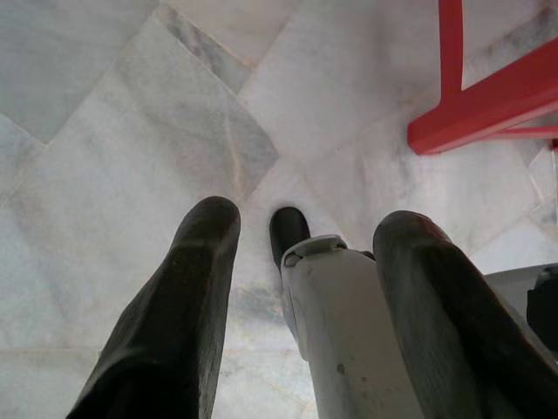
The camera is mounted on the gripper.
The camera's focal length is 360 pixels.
Give me the range from the camera to the surface at (496,250). Report lengths in centimeters.
approximately 68.6 cm
The surface at (207,32) to the surface at (496,250), how far (centimeters)?
approximately 67.2 cm
What's the camera's distance to the surface at (22,387) (centimeters)?
approximately 62.5 cm
Does the surface at (506,115) fall at a range of less than 31 cm from the camera? Return a boolean.
false
Kindly provide the distance between the surface at (506,115) and the surface at (22,387). Report lengths in centimeters.
approximately 87.4 cm
